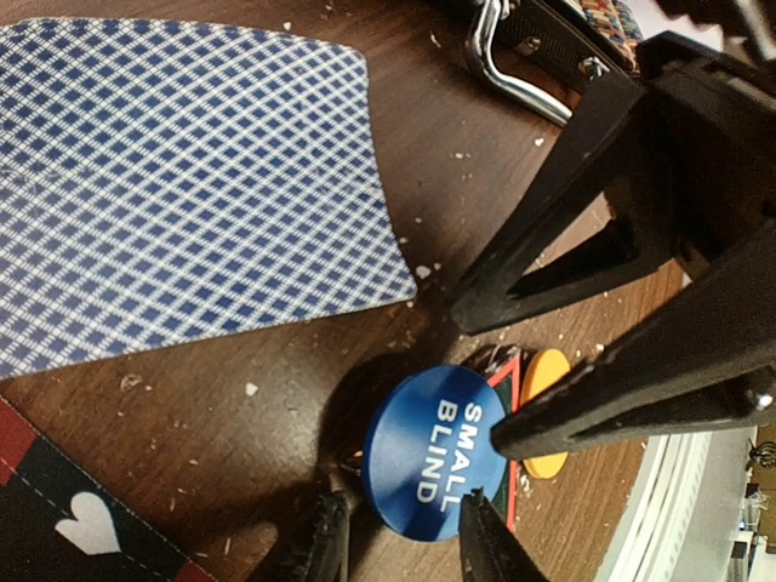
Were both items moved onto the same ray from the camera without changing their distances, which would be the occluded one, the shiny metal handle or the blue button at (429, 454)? The shiny metal handle.
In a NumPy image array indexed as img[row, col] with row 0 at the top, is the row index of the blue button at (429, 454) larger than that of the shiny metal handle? Yes.
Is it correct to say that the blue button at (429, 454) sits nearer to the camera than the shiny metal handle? Yes.
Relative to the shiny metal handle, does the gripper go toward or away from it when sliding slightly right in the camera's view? Toward.
